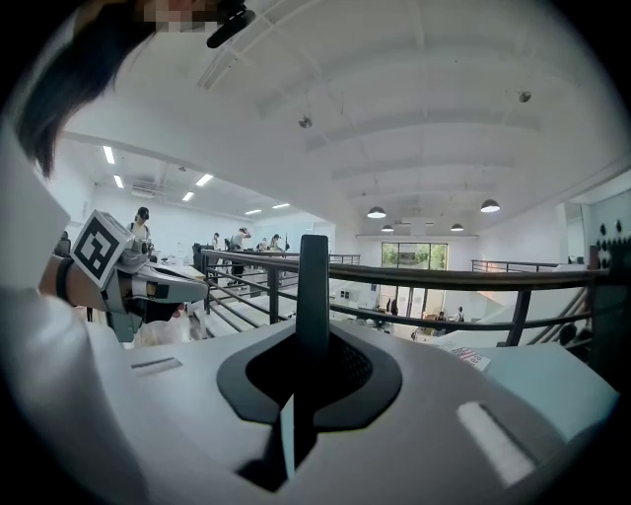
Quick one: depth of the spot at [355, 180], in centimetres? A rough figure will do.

434 centimetres

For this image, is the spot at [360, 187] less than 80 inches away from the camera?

No

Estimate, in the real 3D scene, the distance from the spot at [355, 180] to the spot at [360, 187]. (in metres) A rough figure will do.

0.47 metres

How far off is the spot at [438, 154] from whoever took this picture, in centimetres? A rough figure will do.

266 centimetres

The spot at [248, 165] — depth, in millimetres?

2386 millimetres

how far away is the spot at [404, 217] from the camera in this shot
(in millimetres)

5582 millimetres

